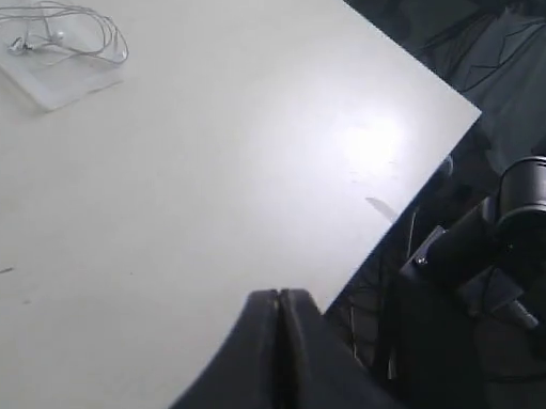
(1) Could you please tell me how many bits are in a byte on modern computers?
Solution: Eight bits
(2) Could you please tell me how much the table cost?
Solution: I'm sorry, but the price of the table can't be told from a photo.
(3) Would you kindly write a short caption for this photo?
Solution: A gripper's view over a mostly bare white tabletop, with dark equipment beyond its edge.
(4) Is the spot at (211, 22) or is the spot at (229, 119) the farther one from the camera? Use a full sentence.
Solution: Between the spot at (211, 22) and the spot at (229, 119), the one lying at greater depth is the spot at (211, 22).
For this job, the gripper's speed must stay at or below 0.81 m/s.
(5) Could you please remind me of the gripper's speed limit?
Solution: 0.81 m/s
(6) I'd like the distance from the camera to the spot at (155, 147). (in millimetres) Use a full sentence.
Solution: Measured from the camera, the spot at (155, 147) is 560 mm away.
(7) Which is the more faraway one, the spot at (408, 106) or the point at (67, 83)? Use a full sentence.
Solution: Of the spot at (408, 106) and the point at (67, 83), the one sitting further away is the spot at (408, 106).
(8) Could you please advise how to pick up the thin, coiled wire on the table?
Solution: Grip the coil gently and lift it slowly so the thin wire doesn't snag or get pulled hard.
